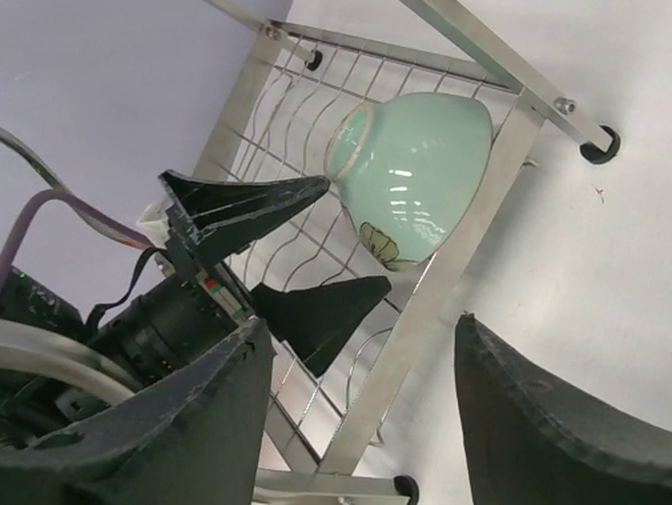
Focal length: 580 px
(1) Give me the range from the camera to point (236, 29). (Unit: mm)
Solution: Depth: 757 millimetres.
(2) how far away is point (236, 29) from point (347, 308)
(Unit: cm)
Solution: My estimate is 52.3 centimetres.
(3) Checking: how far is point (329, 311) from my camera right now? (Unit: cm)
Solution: 37.4 centimetres or so.
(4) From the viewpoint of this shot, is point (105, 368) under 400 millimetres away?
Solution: Yes
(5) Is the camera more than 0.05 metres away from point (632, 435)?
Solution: Yes
